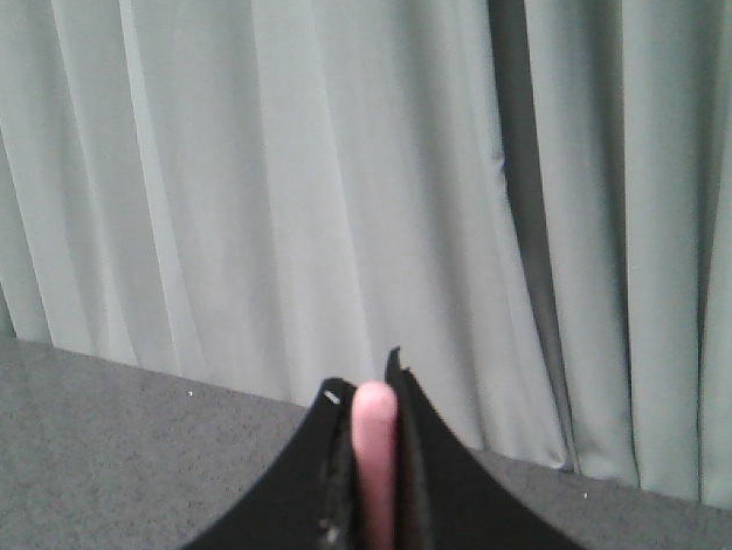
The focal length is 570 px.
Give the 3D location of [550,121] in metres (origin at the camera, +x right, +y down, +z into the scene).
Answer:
(0.150, -0.125, 0.470)

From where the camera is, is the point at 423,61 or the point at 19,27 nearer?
the point at 423,61

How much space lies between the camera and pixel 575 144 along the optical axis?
18.56 inches

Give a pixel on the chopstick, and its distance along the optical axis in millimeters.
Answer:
[373, 462], 100 millimeters

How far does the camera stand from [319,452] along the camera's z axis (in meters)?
0.084

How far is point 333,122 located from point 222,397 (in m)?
0.397

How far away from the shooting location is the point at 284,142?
62.3 centimetres

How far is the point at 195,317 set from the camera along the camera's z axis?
76.6cm

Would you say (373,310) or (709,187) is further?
(373,310)

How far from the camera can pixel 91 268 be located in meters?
0.857

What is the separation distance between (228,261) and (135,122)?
21.8 centimetres

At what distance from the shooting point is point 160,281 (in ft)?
2.598

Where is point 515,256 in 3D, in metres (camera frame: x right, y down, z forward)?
(0.134, -0.016, 0.521)

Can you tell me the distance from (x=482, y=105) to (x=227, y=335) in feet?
1.443

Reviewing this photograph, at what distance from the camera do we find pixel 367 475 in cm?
10.0

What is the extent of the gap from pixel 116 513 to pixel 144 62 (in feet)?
1.590

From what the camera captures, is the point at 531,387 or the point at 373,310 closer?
the point at 531,387

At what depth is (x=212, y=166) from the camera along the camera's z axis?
676 millimetres
